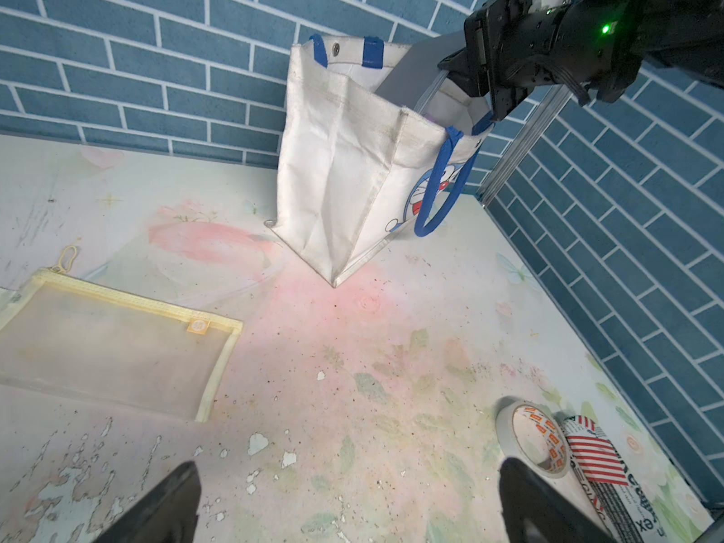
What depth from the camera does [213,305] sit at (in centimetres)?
37.0

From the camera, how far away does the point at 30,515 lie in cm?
21.1

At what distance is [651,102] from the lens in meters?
0.597

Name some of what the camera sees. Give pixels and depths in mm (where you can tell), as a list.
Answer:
- pencil pouch (419, 66)
- canvas bag (338, 179): 400 mm

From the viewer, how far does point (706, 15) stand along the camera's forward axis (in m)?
0.203

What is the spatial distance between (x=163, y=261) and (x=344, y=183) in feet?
0.821

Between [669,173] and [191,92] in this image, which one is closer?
[191,92]

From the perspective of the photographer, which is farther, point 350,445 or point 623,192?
point 623,192

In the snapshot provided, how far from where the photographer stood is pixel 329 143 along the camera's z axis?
38.2 centimetres

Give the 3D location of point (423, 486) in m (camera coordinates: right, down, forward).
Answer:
(0.068, 0.225, 0.330)

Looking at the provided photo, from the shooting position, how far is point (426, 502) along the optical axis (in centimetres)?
32.1

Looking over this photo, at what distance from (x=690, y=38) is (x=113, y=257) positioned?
546mm

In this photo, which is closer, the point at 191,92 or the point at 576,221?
the point at 191,92

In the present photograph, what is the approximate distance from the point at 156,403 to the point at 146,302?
4.50 inches

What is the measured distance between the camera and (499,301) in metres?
0.596

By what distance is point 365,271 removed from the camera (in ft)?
1.656

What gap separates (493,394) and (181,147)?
63.9 centimetres

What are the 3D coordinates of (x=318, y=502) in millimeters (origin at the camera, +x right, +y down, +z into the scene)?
(-43, 212, 284)
